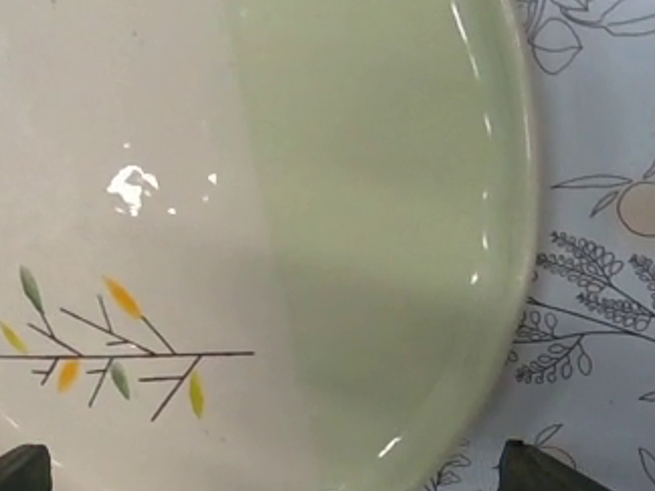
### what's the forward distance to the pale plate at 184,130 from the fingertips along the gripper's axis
Approx. 82 mm

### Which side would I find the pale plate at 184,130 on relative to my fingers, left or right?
Left

